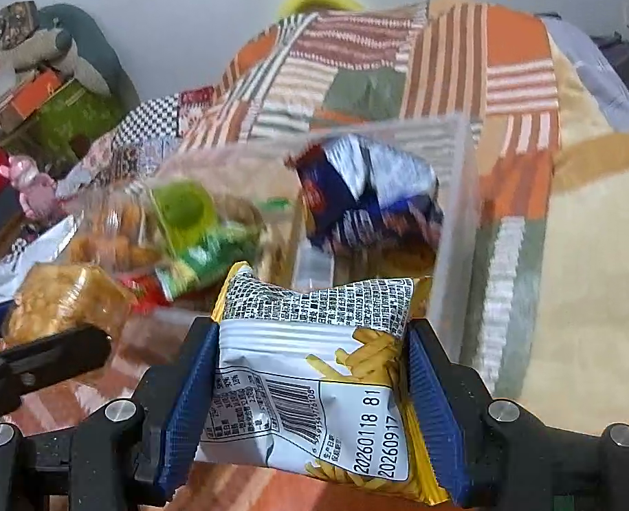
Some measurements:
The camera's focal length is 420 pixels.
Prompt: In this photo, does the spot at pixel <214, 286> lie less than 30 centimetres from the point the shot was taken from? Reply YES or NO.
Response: YES

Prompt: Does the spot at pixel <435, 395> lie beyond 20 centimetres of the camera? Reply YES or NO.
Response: NO

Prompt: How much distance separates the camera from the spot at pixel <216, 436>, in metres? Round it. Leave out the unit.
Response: 0.12

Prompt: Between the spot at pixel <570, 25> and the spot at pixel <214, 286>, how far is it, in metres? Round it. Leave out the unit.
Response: 0.69

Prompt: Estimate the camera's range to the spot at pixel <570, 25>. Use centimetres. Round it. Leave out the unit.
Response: 53

